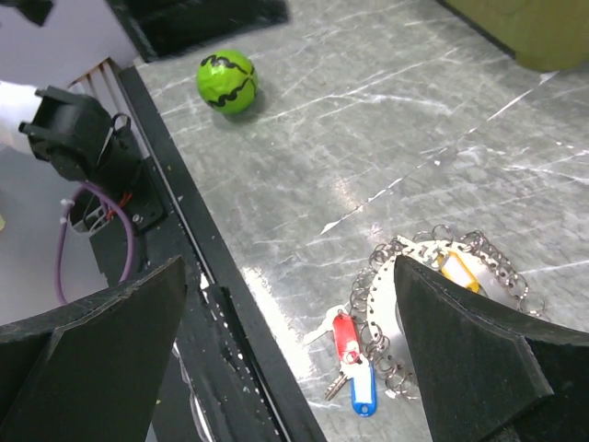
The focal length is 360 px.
will need to grip the green ball, how wide is it
In inches, please. Leave out the unit.

3.1

Which lies at the greater depth: the dangling yellow key located at [453, 269] or the green ball?

green ball

Estimate the camera's range to the black squiggle located at [215, 60]. In inches, please. Leave out the unit.

18.1

